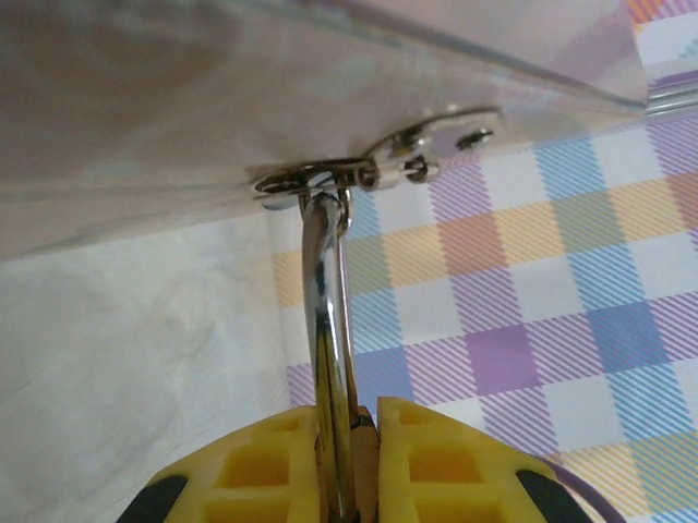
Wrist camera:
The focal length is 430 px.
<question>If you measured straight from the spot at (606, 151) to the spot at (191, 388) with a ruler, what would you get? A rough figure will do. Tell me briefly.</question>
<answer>Close to 69 centimetres.</answer>
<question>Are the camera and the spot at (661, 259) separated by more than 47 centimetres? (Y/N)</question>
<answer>Y</answer>
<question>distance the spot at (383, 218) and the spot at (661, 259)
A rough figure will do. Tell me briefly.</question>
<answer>41 centimetres or so.</answer>
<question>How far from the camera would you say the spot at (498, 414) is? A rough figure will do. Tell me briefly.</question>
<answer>59 centimetres or so.</answer>
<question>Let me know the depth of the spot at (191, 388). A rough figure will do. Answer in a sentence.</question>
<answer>The depth is 29 centimetres.</answer>
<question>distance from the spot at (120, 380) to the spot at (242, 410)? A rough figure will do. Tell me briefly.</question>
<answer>Looks like 18 centimetres.</answer>
